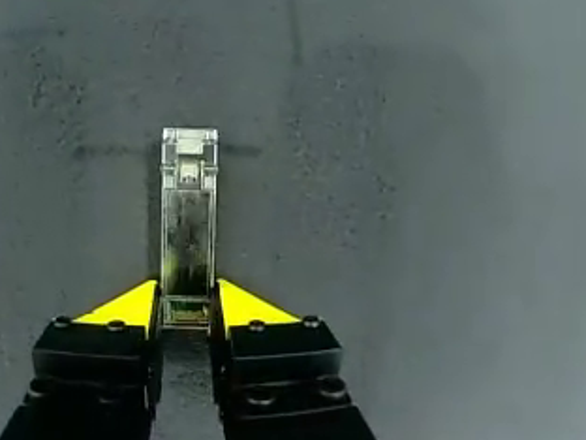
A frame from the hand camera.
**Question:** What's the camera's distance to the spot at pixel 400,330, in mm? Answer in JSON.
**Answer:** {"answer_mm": 126}

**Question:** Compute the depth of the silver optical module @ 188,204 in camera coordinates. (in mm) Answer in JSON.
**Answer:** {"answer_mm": 104}

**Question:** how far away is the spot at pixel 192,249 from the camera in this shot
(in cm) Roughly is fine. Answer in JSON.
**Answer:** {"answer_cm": 11}

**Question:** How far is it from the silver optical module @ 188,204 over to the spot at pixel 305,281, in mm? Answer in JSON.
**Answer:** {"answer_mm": 41}

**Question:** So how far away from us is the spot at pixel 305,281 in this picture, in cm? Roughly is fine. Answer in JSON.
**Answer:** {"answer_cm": 12}

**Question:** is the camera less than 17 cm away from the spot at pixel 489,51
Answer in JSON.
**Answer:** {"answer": true}

